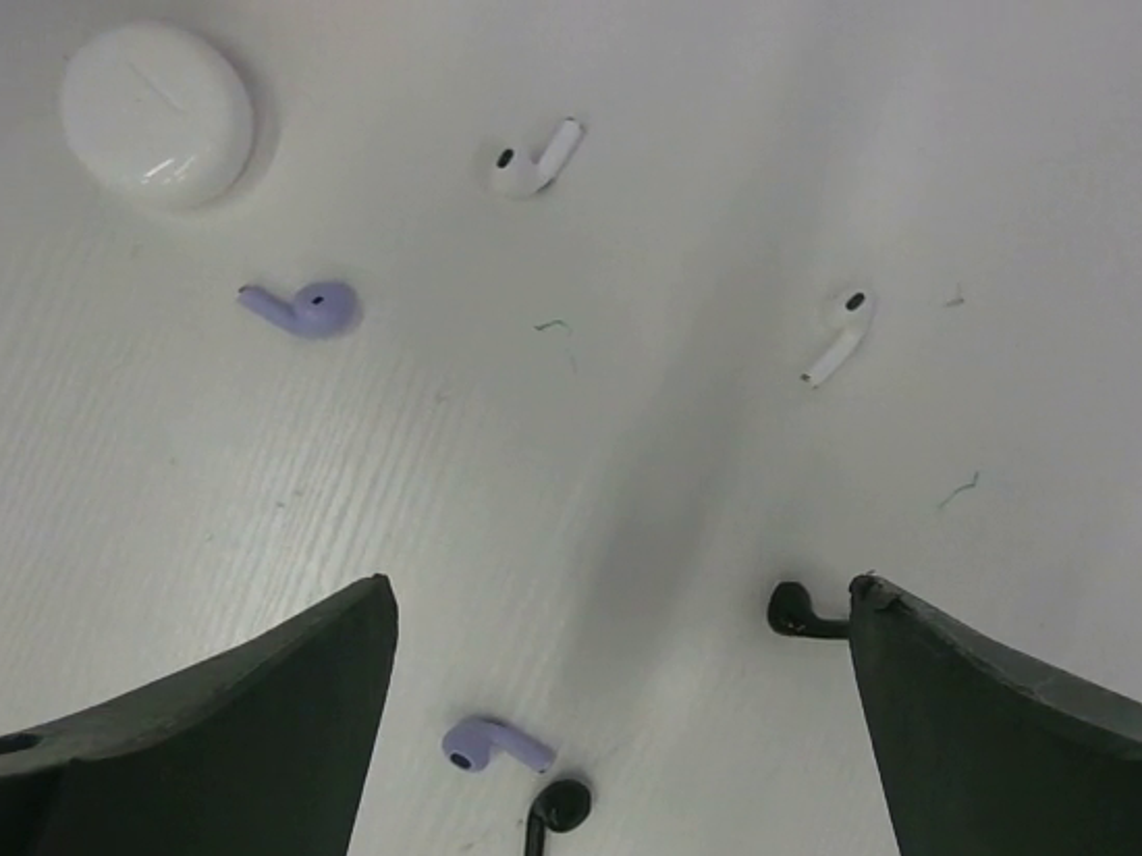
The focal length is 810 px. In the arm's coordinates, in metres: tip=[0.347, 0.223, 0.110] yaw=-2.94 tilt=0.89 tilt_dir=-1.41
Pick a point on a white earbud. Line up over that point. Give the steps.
White earbud: pixel (518, 177)
Going straight down, the gripper lands at: (608, 556)
Offset right in the image ~ -0.026 m
Offset up in the image ~ 0.109 m
Image right, in the arm's axes = (cos(yaw), sin(yaw)) = (cos(-2.94), sin(-2.94)) = (-0.980, -0.200)
Image up, in the arm's axes = (-sin(yaw), cos(yaw)) = (0.200, -0.980)
Move = offset right * image right + offset up * image up = -0.026 * (-0.980, -0.200) + 0.109 * (0.200, -0.980) = (0.047, -0.102) m
New position = tip + move = (0.347, 0.223) + (0.047, -0.102) = (0.394, 0.121) m
Distance to move = sqrt(0.047**2 + (-0.102)**2) = 0.112 m
Already lined up (within 0.02 m)? 0.112 >= 0.02, so no
